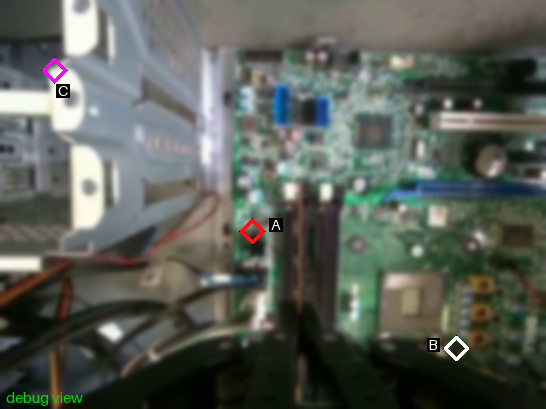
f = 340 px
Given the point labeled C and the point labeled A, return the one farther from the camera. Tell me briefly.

The point labeled A is the more distant one.

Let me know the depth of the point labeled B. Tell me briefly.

It's about 9.0 in away.

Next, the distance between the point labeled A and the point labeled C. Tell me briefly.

6.3 in or so.

